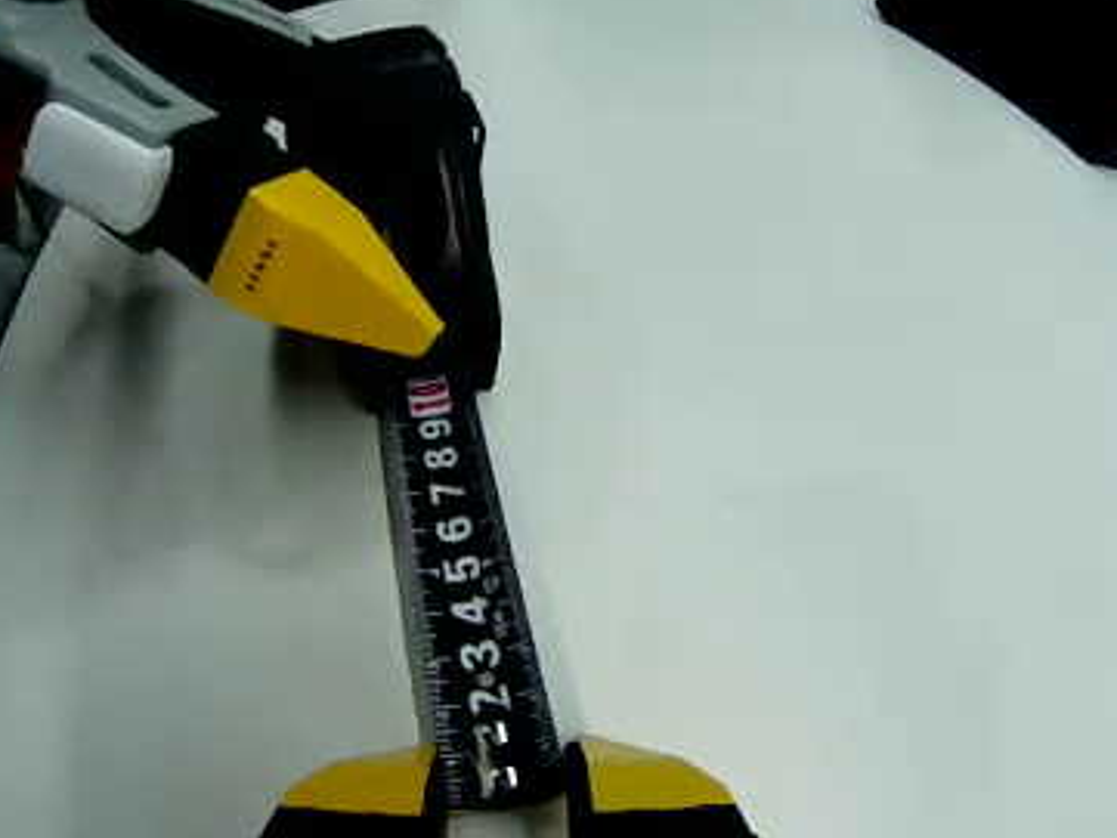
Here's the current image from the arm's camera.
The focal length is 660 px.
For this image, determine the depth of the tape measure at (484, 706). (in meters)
0.118 meters
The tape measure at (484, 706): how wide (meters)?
0.025 meters
